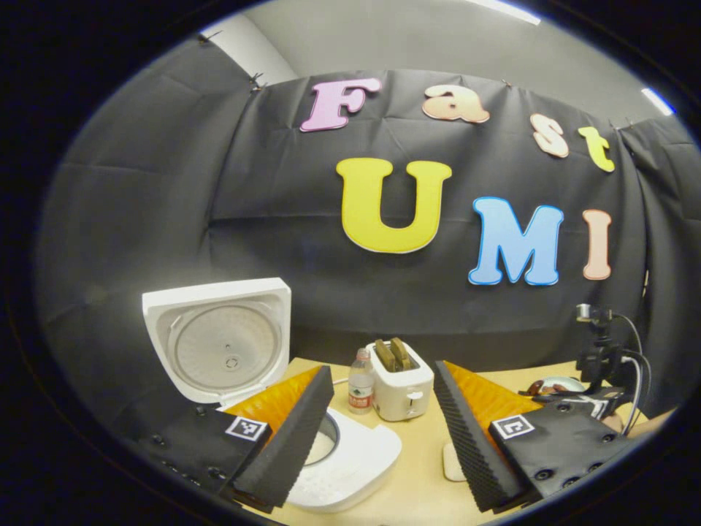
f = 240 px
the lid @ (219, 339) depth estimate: 0.32 metres
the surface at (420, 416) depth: 0.51 metres
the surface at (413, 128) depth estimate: 0.65 metres
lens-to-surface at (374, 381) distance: 0.53 metres
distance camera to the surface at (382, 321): 0.76 metres
